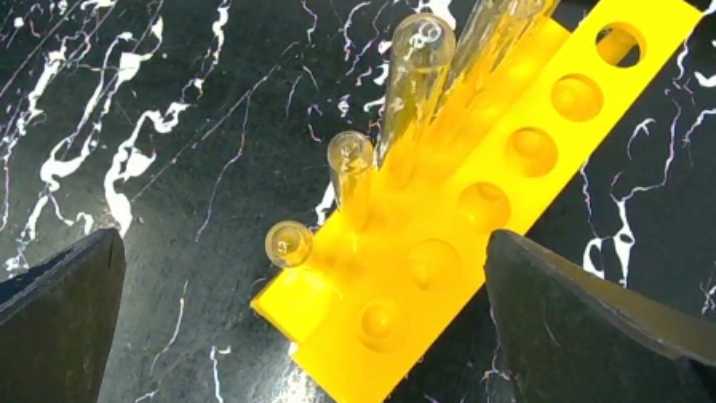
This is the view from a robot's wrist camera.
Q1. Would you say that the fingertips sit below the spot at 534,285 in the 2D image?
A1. No.

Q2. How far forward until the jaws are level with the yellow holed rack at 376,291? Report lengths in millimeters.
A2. Estimated 42mm.

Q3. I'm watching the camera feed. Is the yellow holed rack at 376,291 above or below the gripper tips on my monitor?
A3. In the picture, the yellow holed rack at 376,291 is below the gripper tips.

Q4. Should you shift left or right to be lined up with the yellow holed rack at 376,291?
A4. Right, no doubt.

